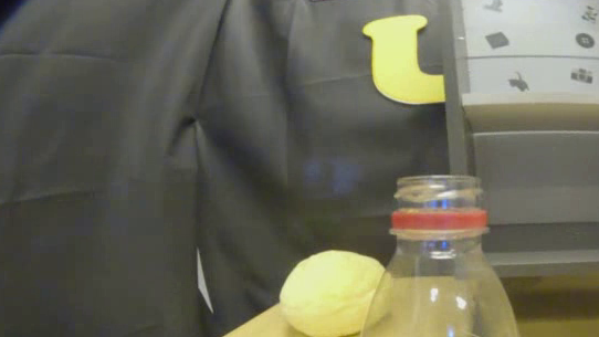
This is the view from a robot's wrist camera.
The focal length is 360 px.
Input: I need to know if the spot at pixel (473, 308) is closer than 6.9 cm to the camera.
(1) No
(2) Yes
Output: 1
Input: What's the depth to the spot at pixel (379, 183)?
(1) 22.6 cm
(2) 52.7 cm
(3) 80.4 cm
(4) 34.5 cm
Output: 3
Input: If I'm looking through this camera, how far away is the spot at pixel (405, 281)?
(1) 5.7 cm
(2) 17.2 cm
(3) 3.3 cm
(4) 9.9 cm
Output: 4
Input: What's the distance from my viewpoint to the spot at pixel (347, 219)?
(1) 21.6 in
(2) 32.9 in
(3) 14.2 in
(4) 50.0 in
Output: 2
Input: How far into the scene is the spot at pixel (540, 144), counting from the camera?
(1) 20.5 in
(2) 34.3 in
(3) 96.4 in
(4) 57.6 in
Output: 1
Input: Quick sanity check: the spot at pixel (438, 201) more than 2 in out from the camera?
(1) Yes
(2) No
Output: 1
